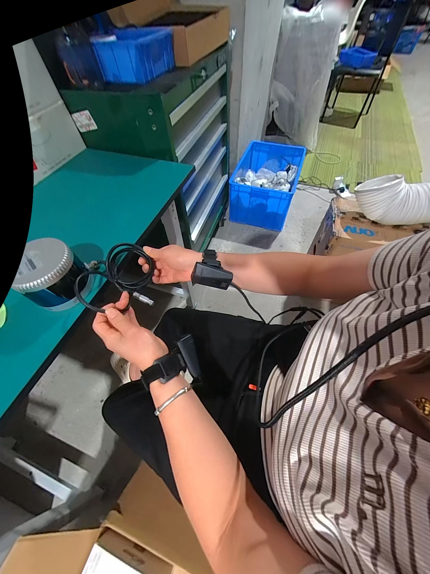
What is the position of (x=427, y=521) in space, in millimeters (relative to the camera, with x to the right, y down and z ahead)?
(117, 129, 116)

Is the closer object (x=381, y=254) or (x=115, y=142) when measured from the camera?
(x=381, y=254)

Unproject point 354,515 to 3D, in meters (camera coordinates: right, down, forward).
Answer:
(0.096, 0.158, 0.146)

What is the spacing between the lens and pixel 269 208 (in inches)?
54.56

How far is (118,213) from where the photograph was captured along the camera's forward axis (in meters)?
0.643

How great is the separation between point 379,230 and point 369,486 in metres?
0.950

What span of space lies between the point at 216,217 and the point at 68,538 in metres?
1.464

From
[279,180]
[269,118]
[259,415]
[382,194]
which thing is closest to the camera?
[259,415]

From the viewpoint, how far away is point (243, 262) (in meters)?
0.397

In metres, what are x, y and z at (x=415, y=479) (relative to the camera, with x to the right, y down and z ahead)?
(0.123, 0.118, 0.129)

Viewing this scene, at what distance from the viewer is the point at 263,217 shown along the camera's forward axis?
4.800 ft

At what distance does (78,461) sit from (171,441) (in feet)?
2.903

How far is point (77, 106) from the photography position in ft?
2.002

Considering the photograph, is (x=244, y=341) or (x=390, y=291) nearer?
(x=390, y=291)

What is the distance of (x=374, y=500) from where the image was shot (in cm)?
14.1

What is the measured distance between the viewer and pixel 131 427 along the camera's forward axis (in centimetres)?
47.5

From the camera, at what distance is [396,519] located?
0.125 m

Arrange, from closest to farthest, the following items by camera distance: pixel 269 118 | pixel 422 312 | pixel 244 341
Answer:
pixel 422 312 → pixel 244 341 → pixel 269 118

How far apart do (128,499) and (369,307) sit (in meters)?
0.828

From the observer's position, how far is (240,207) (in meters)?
1.459

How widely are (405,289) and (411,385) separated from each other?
97 mm

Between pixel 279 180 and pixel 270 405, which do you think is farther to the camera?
pixel 279 180

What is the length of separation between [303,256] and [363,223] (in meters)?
0.689
